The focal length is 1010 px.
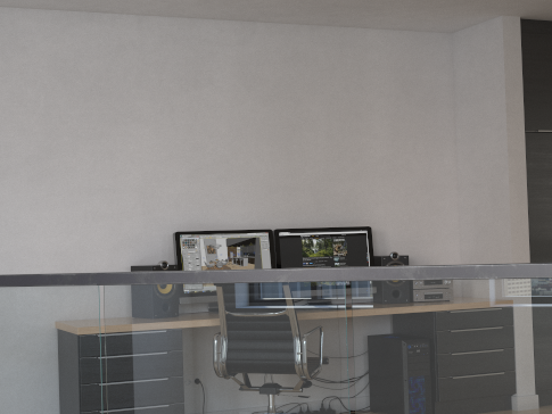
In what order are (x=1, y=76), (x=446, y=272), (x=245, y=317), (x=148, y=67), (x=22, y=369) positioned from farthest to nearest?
(x=148, y=67), (x=1, y=76), (x=22, y=369), (x=245, y=317), (x=446, y=272)

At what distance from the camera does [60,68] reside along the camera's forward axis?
20.7ft

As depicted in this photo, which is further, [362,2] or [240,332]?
[362,2]

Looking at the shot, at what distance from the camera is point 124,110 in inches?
254

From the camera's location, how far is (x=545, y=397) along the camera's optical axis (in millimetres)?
3372

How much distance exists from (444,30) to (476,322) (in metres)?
4.33

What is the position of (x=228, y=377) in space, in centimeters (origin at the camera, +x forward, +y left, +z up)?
(377, 18, -64)

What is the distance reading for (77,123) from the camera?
6.33m

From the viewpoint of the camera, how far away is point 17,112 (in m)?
6.18

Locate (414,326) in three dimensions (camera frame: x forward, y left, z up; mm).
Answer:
(3529, -482, -418)

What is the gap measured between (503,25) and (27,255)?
355 cm

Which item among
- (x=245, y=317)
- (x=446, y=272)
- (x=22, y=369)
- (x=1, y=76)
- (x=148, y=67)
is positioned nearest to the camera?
(x=446, y=272)

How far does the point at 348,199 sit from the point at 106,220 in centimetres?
176

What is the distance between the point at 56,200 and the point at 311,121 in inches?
73.7

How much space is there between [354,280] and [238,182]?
3.26 metres

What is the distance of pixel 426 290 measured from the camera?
11.5 feet

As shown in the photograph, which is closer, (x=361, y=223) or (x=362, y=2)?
(x=362, y=2)

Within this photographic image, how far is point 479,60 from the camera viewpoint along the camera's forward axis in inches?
285

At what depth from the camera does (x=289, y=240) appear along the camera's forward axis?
6789 millimetres

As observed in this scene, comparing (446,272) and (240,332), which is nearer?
(446,272)

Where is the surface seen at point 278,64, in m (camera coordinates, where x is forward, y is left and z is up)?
(6.94, -0.01, 0.98)

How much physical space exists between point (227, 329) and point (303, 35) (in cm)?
366

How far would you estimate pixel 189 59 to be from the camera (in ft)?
21.9
